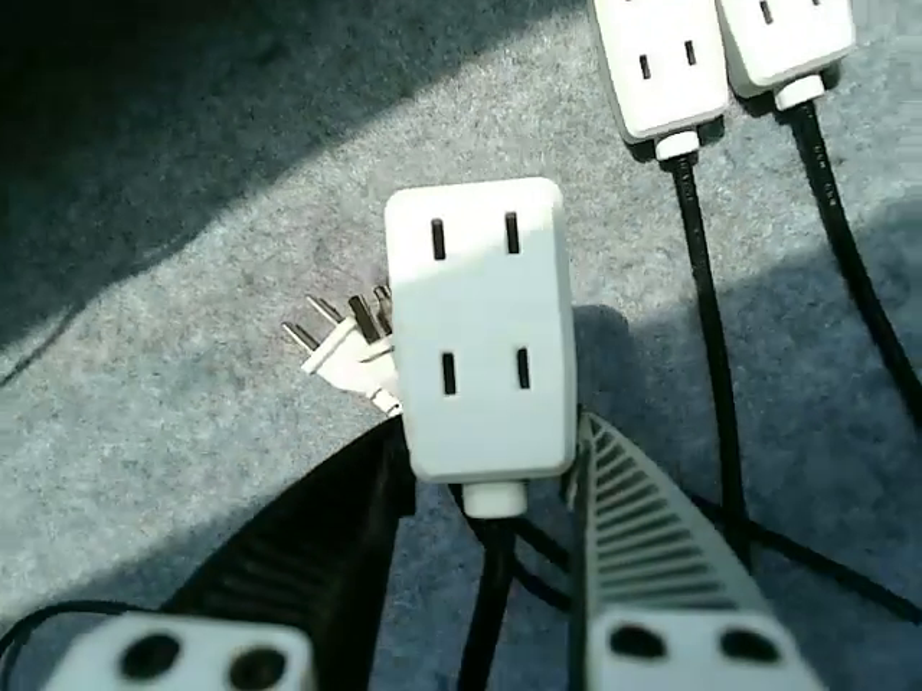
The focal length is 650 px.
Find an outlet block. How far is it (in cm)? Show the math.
Pixel: (479, 331)
Endpoints: (469, 183), (496, 484)
Apparent size = √((496 − 469)² + (484 − 183)²) = 302 px
Real size ≈ 5.4 cm
Depth = focal length × real size ÷ apparent size = 650 × 5.4 ÷ 302 = 11.6 cm
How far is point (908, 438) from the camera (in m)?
0.191
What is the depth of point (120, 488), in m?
0.237
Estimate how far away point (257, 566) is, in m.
0.090
